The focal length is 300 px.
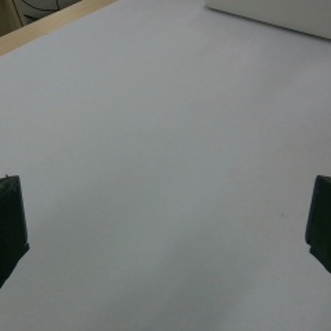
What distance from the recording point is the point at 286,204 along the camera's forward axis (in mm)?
212

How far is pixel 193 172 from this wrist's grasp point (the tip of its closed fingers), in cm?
12.0

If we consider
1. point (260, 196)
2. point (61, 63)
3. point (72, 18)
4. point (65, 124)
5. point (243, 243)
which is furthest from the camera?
point (72, 18)

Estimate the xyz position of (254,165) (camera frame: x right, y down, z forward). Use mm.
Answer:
(67, 1, 235)

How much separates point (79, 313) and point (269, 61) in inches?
11.86

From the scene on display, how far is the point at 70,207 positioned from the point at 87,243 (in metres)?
0.033

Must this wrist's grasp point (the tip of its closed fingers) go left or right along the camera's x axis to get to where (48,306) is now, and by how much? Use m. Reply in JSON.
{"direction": "left", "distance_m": 0.068}

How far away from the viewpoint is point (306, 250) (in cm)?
19.0

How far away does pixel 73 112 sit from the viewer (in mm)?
282

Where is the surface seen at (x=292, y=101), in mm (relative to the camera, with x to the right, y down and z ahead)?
(116, -59, 284)

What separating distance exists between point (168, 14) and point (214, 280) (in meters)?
0.366

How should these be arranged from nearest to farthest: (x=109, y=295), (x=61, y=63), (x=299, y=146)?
1. (x=109, y=295)
2. (x=299, y=146)
3. (x=61, y=63)

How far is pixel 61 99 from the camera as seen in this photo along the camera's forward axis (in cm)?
29.5

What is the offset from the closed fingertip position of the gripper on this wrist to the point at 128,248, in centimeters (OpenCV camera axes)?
(-2.4, 4.6, 7.7)

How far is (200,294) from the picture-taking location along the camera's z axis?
0.173 meters

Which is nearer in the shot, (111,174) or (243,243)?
(243,243)

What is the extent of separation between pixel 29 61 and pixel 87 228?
248 millimetres

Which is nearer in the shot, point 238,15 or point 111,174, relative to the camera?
point 111,174

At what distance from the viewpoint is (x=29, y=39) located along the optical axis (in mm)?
421

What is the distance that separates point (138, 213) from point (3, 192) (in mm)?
135

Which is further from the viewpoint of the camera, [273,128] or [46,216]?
[273,128]

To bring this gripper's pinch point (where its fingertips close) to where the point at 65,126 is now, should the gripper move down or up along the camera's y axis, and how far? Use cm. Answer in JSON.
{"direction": "up", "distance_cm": 4.4}

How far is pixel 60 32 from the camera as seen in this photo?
0.394m

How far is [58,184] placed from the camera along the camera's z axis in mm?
226

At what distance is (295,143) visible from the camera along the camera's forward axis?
249 mm

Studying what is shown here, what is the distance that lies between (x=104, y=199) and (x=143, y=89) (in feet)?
0.450

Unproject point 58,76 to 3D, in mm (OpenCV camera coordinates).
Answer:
(-119, -99, 324)
